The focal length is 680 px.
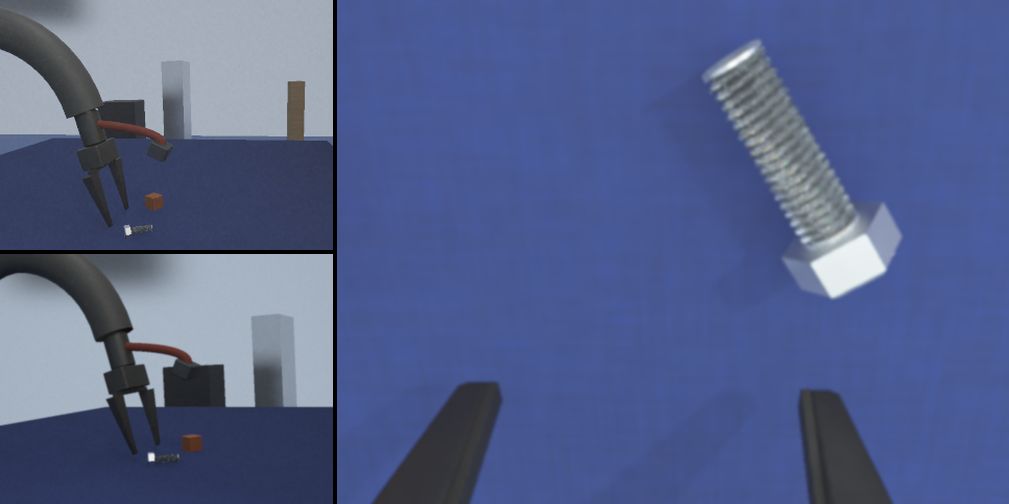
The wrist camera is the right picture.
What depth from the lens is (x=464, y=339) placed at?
154mm

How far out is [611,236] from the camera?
0.142m

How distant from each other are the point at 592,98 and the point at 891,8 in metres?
0.057

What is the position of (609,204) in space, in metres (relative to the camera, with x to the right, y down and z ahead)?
(-0.013, -0.010, 0.139)

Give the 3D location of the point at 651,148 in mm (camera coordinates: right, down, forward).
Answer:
(-4, -20, 134)

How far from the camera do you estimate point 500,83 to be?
0.431ft

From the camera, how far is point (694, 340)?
0.150 metres

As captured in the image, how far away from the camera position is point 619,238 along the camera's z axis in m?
0.142

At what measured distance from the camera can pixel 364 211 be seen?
5.68 inches

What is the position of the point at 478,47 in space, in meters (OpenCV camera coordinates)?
(-0.036, -0.038, 0.129)

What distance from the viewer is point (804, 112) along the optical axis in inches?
5.05

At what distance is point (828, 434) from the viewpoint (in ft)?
0.403

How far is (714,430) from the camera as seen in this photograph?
15.9cm
